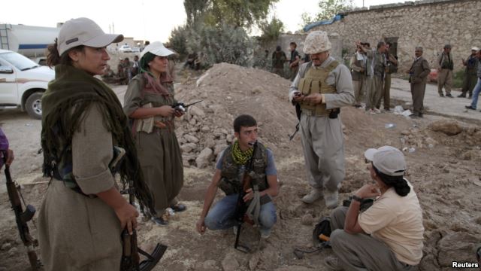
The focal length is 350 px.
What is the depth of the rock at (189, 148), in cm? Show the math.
Endpoints: (180, 148), (197, 145)
Physical span: about 27.5 cm
Span in pixels = sqrt((197 - 180)^2 + (148 - 145)^2) = 17 px
Depth = focal length * physical span / span in pixels = 350 * 27.5 / 17 = 566.2 cm
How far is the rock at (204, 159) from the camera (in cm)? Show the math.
Endpoints: (211, 148), (198, 167)
Physical span: about 35.9 cm
Span in pixels = sqrt((211 - 198)^2 + (167 - 148)^2) = 23 px
Depth = focal length * physical span / span in pixels = 350 * 35.9 / 23 = 546.3 cm
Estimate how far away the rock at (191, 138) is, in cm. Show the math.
Endpoints: (183, 137), (198, 140)
Physical span: about 26.5 cm
Span in pixels = sqrt((198 - 183)^2 + (140 - 137)^2) = 15 px
Depth = focal length * physical span / span in pixels = 350 * 26.5 / 15 = 618.3 cm
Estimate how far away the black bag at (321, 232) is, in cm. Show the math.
Endpoints: (324, 217), (324, 247)
Physical span: about 25.8 cm
Span in pixels = 247 - 217 = 30 px
Depth = focal length * physical span / span in pixels = 350 * 25.8 / 30 = 301.0 cm
